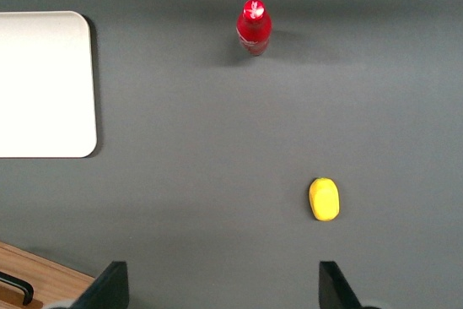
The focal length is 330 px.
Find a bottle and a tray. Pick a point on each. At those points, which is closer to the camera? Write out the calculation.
Bottle: pixel (253, 24), depth ≈ 42.2 cm
Tray: pixel (41, 96), depth ≈ 60.8 cm
Compare the depths: 42.2 < 60.8
Closer: bottle
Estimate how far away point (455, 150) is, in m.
0.60
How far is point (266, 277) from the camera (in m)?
0.64
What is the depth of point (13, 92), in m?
0.61
